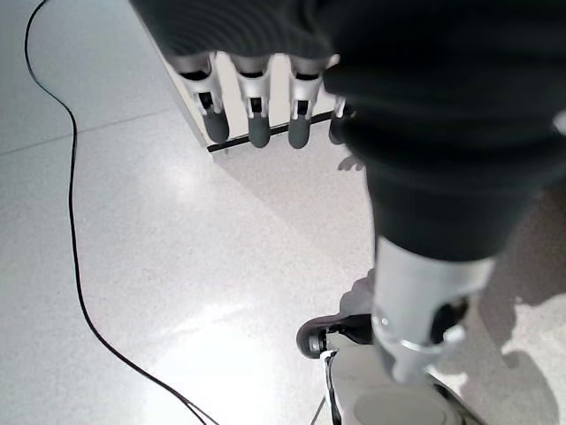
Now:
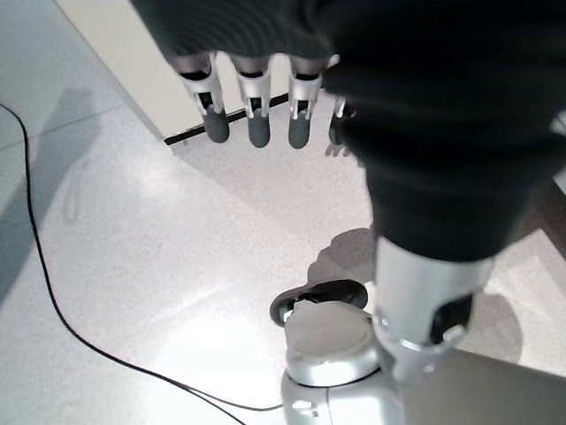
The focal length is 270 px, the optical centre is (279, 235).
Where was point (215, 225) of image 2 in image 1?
[248, 238]
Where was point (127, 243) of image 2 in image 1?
[159, 246]
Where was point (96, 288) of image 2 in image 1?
[124, 289]
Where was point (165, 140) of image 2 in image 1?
[208, 147]
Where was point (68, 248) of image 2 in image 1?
[101, 245]
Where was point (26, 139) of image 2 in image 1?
[75, 133]
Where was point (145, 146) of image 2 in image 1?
[188, 151]
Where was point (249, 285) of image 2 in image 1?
[277, 306]
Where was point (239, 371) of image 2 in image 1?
[258, 399]
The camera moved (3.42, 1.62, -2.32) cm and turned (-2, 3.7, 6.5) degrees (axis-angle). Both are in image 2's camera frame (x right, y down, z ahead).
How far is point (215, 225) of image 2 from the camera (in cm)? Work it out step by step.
In image 1: (248, 238)
Lens distortion: small
Corrected for the turn = (248, 238) rotated by (2, -3.7, -6.5) degrees = (230, 233)
Shift in x = 230 - 215 = 15 px
Pixels from centre = 230 - 279 = -49 px
Depth = (focal length * move right - pixels from centre * move ahead) / shift = (270 * 3.42 - (-49) * (-2.32)) / 15 = (923.4 - 113.68) / 15 = 809.72 / 15 = 54.0 cm
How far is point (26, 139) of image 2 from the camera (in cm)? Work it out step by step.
In image 1: (75, 133)
Lens distortion: small
Corrected for the turn = (75, 133) rotated by (2, -3.7, -6.5) degrees = (31, 143)
Shift in x = 31 - 26 = 5 px, too small to triangulate
Depth by eye ~ 60.6 cm
